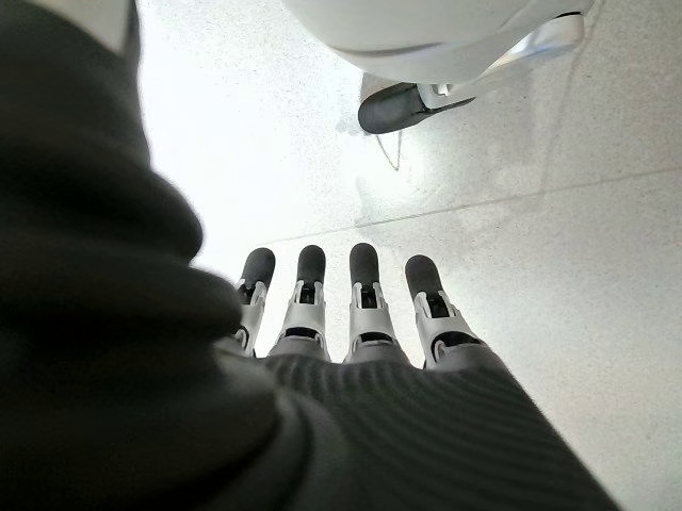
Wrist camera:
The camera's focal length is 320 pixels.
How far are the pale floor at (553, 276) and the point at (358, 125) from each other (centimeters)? It comes to 39.4 cm.
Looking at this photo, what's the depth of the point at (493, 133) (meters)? That's 0.467 m.
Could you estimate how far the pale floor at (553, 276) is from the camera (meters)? The pale floor at (553, 276) sits about 0.509 m away.
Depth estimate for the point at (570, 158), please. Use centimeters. It's about 46.4 cm away.
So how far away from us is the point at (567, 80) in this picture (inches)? I'd say 17.3 in.
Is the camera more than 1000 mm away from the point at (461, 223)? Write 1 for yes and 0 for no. 0
